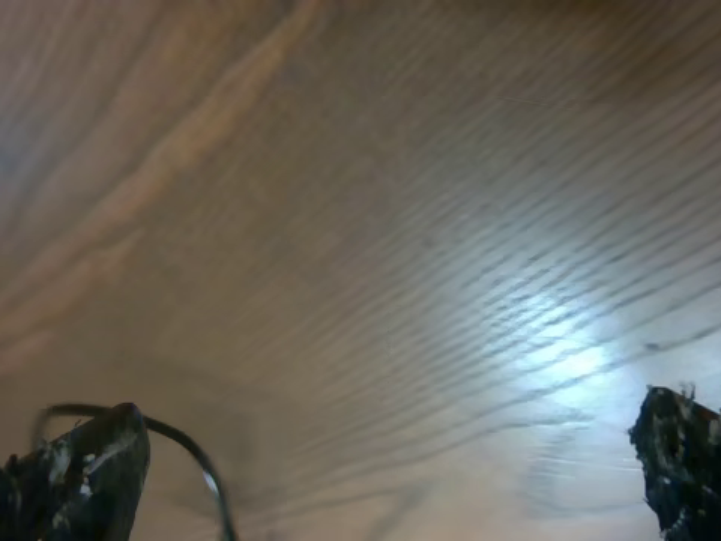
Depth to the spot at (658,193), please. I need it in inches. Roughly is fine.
About 6 in from the camera.

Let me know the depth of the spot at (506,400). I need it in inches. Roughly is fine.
Depth: 8 in.

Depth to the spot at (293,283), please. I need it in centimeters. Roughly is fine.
21 cm or so.

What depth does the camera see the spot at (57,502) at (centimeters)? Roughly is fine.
7 cm from the camera.

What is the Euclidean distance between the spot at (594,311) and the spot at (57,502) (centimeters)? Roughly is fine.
Just about 17 cm.

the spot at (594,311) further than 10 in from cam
no

